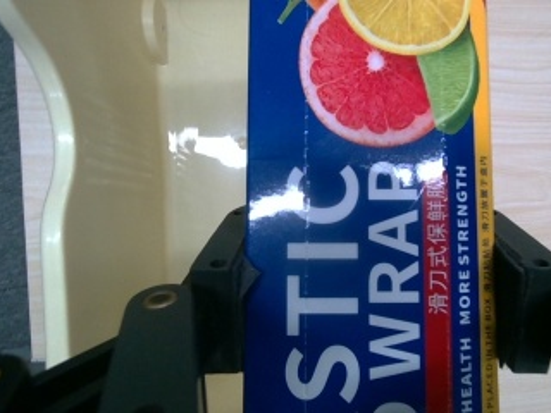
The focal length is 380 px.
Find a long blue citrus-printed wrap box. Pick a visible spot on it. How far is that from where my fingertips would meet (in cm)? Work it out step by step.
Where the fingertips would meet: pixel (355, 231), depth ≈ 11.4 cm
Long blue citrus-printed wrap box: pixel (371, 334), depth ≈ 7.6 cm
Ahead = object depth − fingertip depth = 7.6 − 11.4 = -3.8 cm
Right of the fingertips ≈ 0.0 cm
Down from the fingertips ≈ 1.9 cm
Total distance = √(ahead² + right² + down²) = √((-3.8)² + 0.0² + 1.9²) = 4.2 cm
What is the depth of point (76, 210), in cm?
18.5
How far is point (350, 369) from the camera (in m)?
0.075
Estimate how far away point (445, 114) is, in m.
0.082
